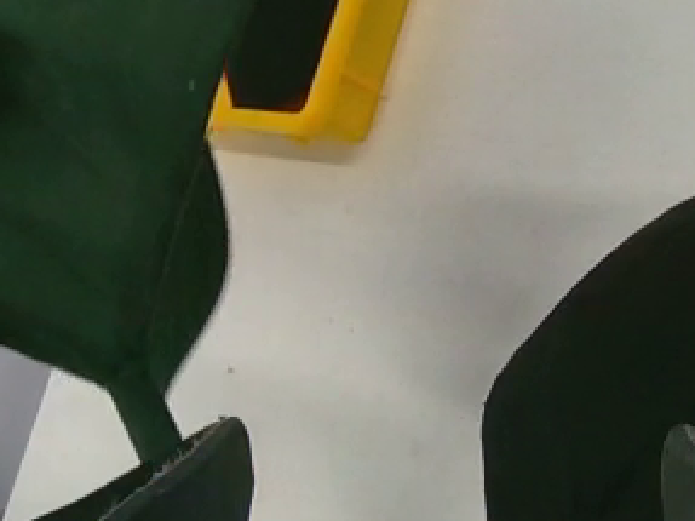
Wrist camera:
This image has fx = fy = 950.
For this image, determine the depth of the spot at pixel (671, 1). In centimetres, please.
54.5 centimeters

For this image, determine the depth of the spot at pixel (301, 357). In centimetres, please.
68.3 centimeters

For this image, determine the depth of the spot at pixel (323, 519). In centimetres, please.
62.4 centimeters

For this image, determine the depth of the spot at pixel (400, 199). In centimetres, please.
65.7 centimeters

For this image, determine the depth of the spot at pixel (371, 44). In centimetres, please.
68.3 centimeters

